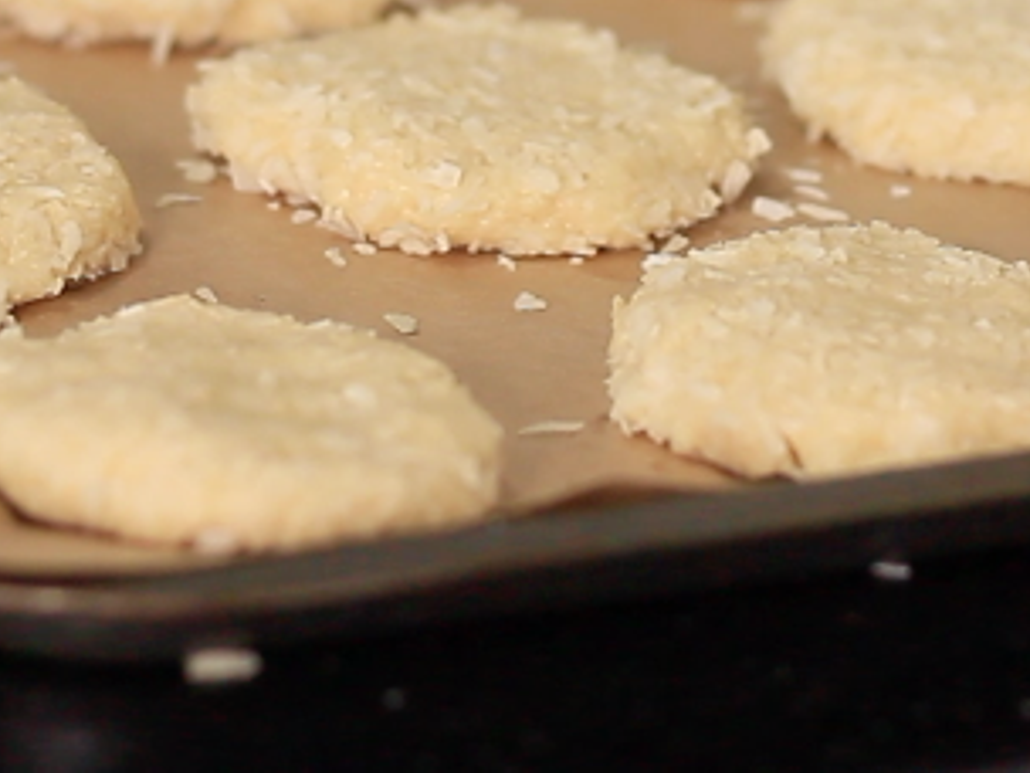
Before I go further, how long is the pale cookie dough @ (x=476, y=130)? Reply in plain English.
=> Around 0.076 m long.
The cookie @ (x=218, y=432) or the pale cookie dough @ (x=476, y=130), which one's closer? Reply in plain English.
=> The cookie is nearer the lens.
